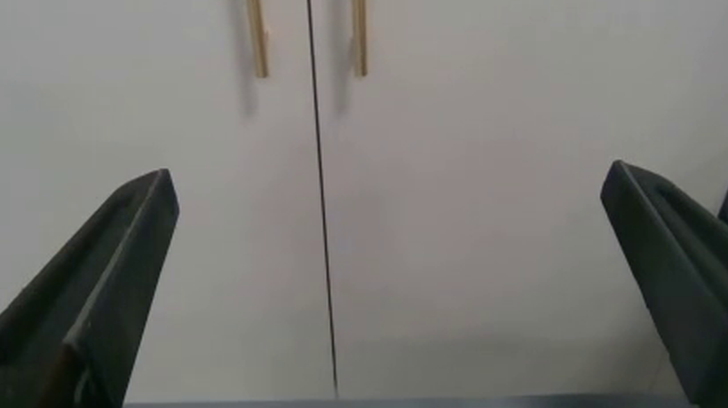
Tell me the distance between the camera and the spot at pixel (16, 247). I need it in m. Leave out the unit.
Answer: 0.561
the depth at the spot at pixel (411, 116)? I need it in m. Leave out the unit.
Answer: 0.492
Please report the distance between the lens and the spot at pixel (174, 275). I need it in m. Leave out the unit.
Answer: 0.590
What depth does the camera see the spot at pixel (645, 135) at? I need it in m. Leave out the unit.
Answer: 0.509
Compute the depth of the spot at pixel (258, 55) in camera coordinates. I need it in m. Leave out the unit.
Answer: 0.437
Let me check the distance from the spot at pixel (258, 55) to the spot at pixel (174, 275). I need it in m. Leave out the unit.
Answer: 0.269
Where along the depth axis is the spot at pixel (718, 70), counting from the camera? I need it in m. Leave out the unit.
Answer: 0.476
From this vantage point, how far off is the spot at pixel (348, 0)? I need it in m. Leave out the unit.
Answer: 0.436
